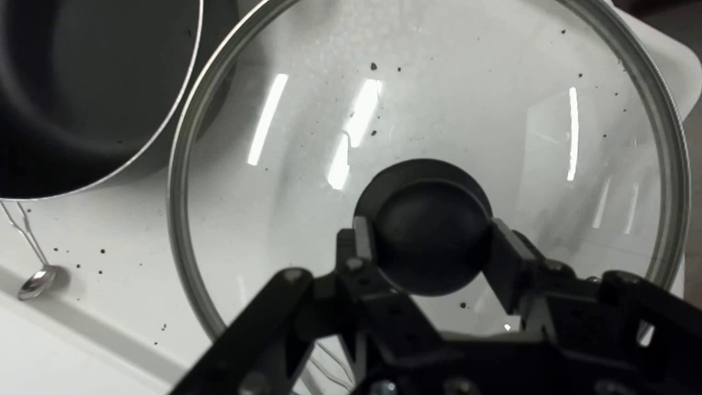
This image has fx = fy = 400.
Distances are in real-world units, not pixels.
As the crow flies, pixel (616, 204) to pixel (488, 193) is ten centimetres.
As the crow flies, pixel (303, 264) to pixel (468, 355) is twenty-eight centimetres.
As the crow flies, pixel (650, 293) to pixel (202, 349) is thirty-seven centimetres.
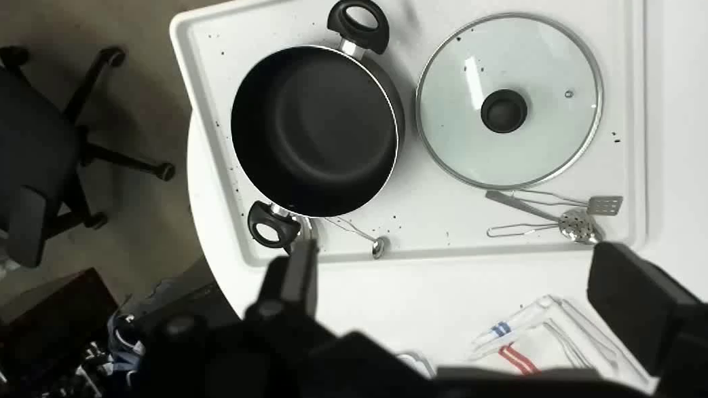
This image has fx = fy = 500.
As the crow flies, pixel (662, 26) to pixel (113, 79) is one hundred sixty-four centimetres.
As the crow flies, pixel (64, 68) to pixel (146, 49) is thirty-six centimetres.
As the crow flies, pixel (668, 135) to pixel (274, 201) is fifty-five centimetres.
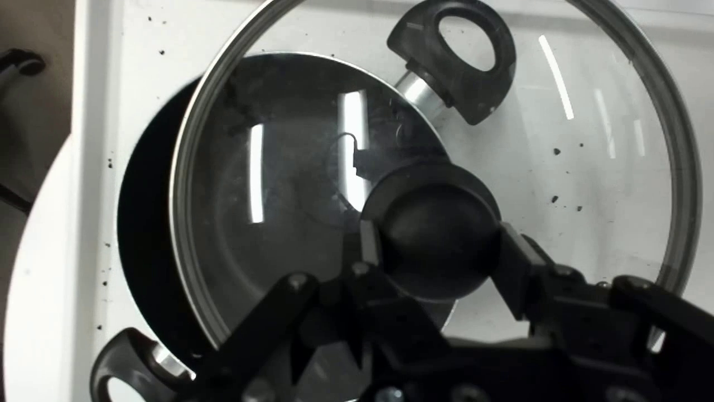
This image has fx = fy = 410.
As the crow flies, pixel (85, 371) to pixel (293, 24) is forty-one centimetres.
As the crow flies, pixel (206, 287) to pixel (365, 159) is eleven centimetres.
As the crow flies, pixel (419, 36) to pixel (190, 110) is fourteen centimetres.
